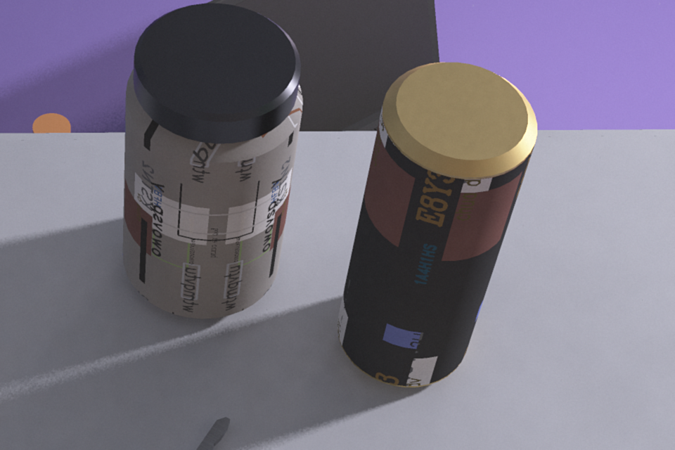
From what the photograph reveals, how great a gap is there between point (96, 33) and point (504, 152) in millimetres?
1078

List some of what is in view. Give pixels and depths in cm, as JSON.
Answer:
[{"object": "jar", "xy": [209, 158], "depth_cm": 52.7}]

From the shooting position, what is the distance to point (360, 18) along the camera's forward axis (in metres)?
1.412

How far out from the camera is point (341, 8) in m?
1.392

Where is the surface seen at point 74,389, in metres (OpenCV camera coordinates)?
(-0.100, 0.063, 0.579)

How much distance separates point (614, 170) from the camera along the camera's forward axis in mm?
685

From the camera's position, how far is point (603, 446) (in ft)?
1.941

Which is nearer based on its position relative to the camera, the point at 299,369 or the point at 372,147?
the point at 299,369

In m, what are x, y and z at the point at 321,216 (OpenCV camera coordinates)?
(-0.007, -0.004, 0.648)

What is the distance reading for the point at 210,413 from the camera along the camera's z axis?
0.579 metres

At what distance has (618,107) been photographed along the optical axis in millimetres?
1547

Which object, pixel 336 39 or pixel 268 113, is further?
pixel 336 39

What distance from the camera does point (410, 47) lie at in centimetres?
146.8

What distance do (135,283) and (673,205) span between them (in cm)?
24.3

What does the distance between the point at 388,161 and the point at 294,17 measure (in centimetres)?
86.8

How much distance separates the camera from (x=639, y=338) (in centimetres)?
62.7

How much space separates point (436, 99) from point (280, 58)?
0.061 meters

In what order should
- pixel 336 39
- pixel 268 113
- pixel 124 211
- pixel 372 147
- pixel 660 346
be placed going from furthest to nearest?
pixel 336 39 → pixel 372 147 → pixel 660 346 → pixel 124 211 → pixel 268 113
